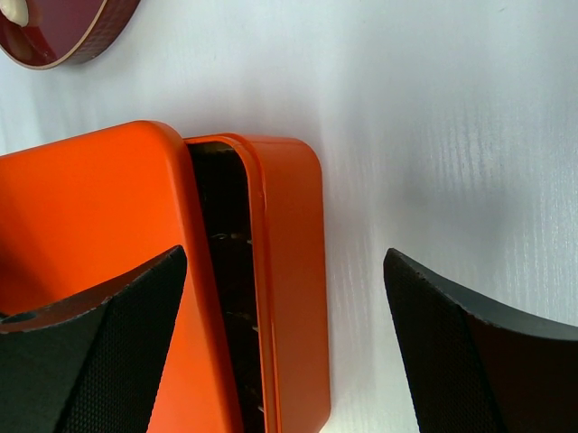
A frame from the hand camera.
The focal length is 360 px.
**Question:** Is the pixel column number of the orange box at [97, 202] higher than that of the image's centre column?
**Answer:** no

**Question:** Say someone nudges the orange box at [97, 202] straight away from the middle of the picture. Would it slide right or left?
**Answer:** left

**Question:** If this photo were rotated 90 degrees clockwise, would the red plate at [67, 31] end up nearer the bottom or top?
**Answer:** top

